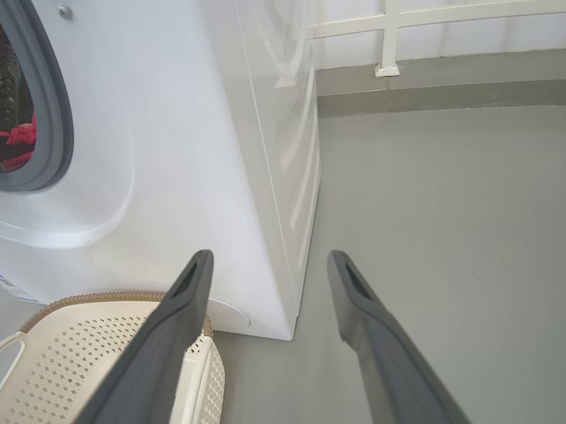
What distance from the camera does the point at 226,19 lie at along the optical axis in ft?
0.519

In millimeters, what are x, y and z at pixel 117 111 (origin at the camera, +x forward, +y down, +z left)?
(200, -74, 121)

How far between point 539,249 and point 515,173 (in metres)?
0.194

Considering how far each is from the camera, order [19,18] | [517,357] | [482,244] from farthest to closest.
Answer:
[482,244], [517,357], [19,18]

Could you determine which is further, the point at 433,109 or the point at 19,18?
the point at 433,109

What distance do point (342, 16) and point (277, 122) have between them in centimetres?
75.4

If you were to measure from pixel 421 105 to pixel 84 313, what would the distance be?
90.1 cm

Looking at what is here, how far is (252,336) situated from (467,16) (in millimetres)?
914

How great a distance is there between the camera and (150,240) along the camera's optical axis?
28.2 cm

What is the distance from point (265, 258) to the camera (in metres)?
0.269

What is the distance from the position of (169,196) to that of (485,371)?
421mm

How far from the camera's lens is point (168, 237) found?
0.272m

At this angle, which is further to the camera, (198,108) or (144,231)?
(144,231)

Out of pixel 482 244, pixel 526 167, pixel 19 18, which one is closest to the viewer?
pixel 19 18

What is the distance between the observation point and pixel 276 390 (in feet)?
1.249

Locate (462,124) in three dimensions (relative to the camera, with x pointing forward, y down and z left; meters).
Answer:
(0.744, -0.217, -0.443)

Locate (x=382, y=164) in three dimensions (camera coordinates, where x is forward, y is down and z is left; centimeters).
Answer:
(68.0, -11.0, -22.4)

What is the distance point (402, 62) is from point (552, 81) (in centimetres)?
37.9

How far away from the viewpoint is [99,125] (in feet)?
0.703

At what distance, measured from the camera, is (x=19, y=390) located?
328mm

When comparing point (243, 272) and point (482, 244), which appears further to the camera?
point (482, 244)

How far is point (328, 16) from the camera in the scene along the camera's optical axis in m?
0.830

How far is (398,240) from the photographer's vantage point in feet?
1.721
